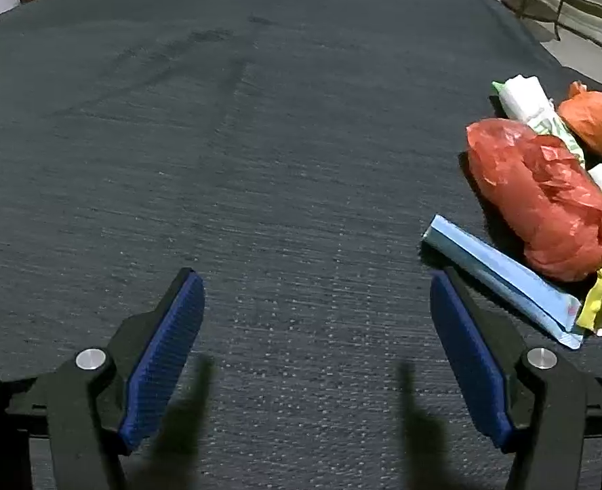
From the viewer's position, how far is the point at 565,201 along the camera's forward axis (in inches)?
5.68

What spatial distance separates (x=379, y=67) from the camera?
25.8cm

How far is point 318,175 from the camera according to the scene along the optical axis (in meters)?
0.20

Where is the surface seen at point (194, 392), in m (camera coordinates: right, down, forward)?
(-0.038, 0.054, 0.140)

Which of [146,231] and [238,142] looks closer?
[146,231]

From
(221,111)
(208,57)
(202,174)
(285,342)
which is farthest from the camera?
(208,57)

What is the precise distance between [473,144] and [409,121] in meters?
0.05

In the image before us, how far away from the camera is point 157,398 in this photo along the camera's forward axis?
0.263ft

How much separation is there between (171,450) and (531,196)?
0.17 m

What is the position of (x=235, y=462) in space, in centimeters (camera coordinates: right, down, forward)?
(-2.2, 7.4, 12.6)

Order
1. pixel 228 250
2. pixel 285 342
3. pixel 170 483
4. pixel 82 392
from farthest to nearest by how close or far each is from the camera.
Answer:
pixel 228 250 > pixel 285 342 > pixel 170 483 > pixel 82 392

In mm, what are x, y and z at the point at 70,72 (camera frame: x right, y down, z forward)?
(-175, -120, 258)

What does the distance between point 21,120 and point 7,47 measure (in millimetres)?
150

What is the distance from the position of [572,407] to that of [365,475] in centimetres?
8.3

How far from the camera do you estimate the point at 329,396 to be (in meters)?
0.14

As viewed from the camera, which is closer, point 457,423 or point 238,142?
point 457,423

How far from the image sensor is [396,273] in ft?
0.56

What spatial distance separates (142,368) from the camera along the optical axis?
0.08 m

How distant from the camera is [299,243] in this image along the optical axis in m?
0.18

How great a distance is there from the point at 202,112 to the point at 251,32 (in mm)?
99

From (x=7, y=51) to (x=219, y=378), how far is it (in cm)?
35.8

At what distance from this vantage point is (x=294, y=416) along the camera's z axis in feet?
0.45

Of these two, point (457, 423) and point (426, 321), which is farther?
point (426, 321)
